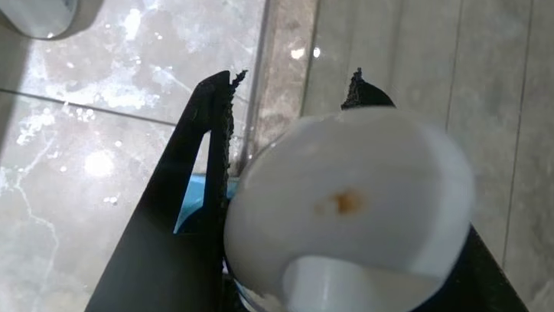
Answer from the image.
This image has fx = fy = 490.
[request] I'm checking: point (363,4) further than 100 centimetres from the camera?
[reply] no
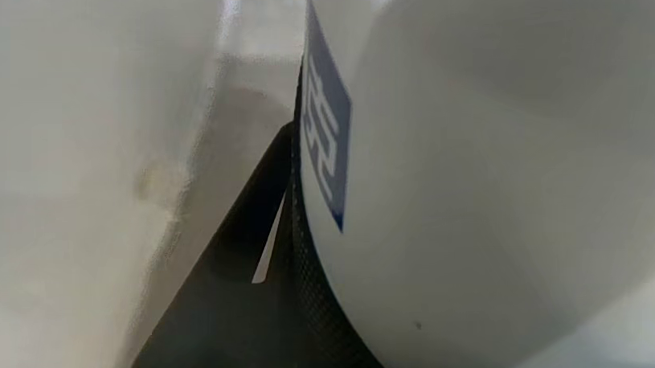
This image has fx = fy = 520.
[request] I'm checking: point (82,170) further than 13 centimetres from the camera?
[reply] yes
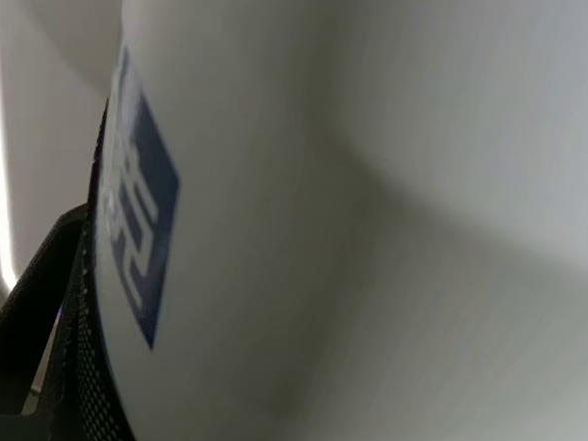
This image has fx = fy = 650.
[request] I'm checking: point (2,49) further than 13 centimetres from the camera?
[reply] yes
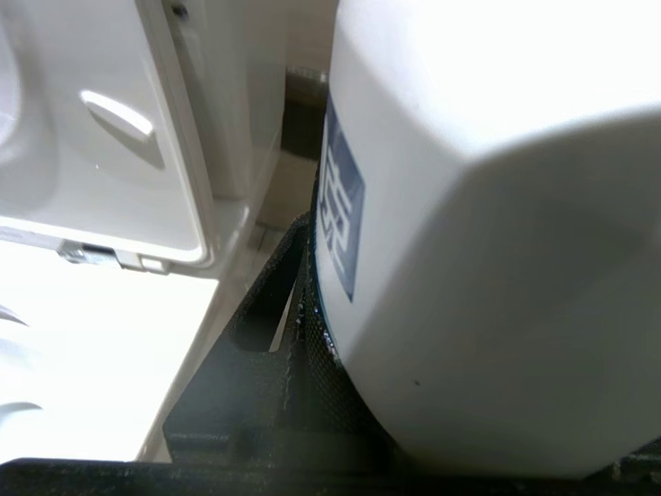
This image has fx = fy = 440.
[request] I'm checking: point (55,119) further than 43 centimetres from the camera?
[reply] no
